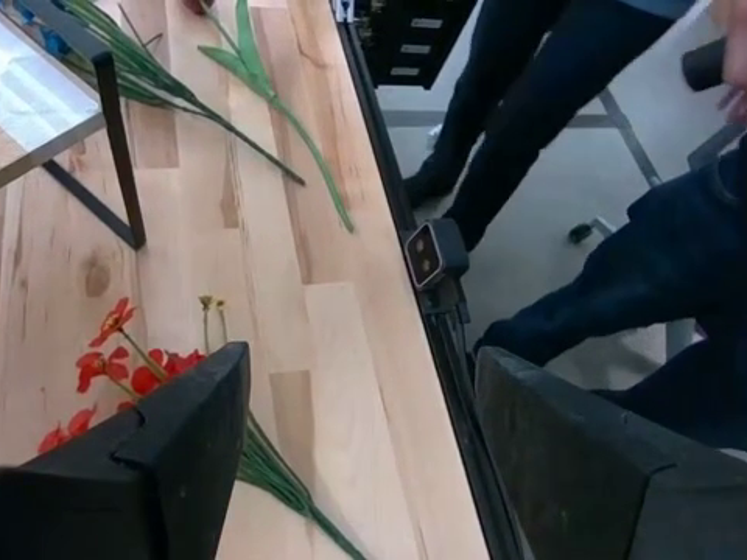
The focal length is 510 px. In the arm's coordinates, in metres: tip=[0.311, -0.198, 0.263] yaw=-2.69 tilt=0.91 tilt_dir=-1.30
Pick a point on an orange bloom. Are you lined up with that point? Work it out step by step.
Orange bloom: at (98, 366)
Going straight down, the gripper lands at: (252, 515)
Error right in the image ≈ -0.101 m
Error up in the image ≈ 0.070 m
Image right, in the arm's axes = (cos(yaw), sin(yaw)) = (cos(-2.69), sin(-2.69)) = (-0.900, -0.436)
Image up, in the arm's axes = (-sin(yaw), cos(yaw)) = (0.436, -0.900)
Move = error right * image right + error up * image up = -0.101 * (-0.900, -0.436) + 0.070 * (0.436, -0.900) = (0.121, -0.019) m
Goal = tip + move = (0.311, -0.198) + (0.121, -0.019) = (0.432, -0.217) m
Distance to move = sqrt(0.121^2 + (-0.019)^2) = 0.122 m
Lined up (within 0.02 m)? 0.122 >= 0.02, so no
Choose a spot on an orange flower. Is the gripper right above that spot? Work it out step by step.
Orange flower: at (123, 311)
Going straight down, the gripper lands at: (252, 515)
Error right in the image ≈ -0.095 m
Error up in the image ≈ 0.107 m
Image right, in the arm's axes = (cos(yaw), sin(yaw)) = (cos(-2.69), sin(-2.69)) = (-0.900, -0.436)
Image up, in the arm's axes = (-sin(yaw), cos(yaw)) = (0.436, -0.900)
Move = error right * image right + error up * image up = -0.095 * (-0.900, -0.436) + 0.107 * (0.436, -0.900) = (0.132, -0.055) m
Goal = tip + move = (0.311, -0.198) + (0.132, -0.055) = (0.443, -0.253) m
Distance to move = sqrt(0.132^2 + (-0.055)^2) = 0.143 m
Lined up (within 0.02 m)? 0.143 >= 0.02, so no
